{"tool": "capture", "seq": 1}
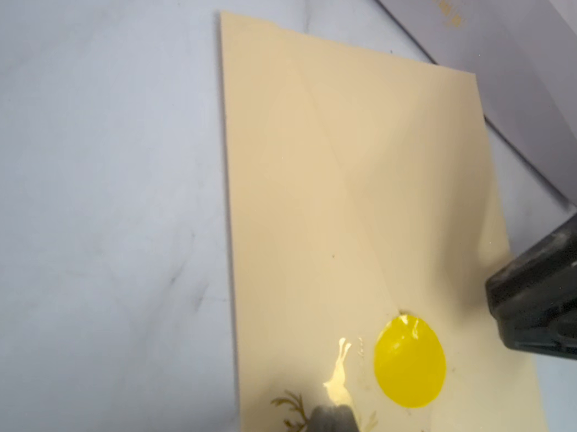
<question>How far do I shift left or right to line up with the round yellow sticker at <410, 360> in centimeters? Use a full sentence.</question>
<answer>Taken left-right from the claw, the round yellow sticker at <410, 360> is located 2.4 cm to the right.</answer>
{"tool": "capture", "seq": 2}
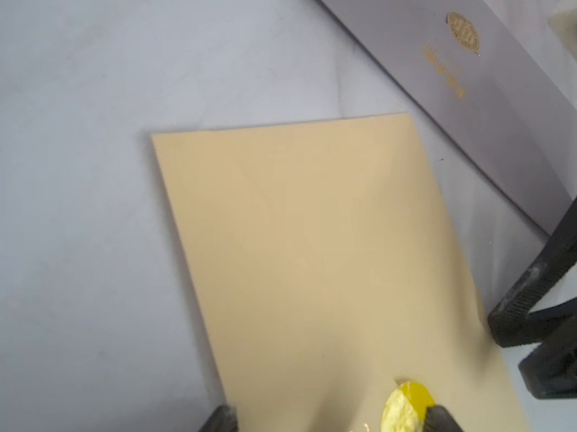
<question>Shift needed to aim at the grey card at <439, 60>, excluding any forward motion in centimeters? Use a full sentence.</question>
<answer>In the wrist camera view, aligning the jaws with the grey card at <439, 60> takes a move of 5.3 cm to the right and 7.1 cm up.</answer>
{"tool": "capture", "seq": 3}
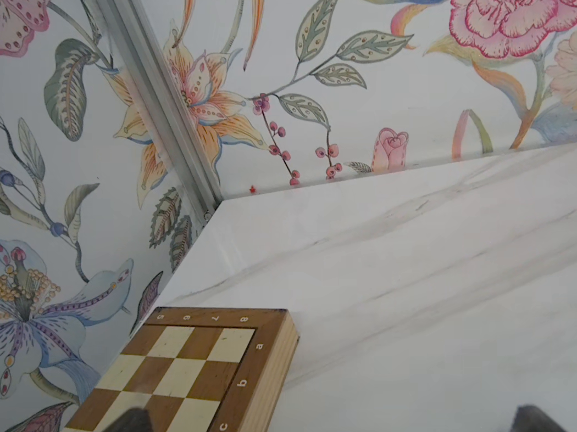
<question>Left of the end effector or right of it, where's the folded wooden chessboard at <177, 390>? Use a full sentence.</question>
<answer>To reach the folded wooden chessboard at <177, 390>, the hand has to go left.</answer>
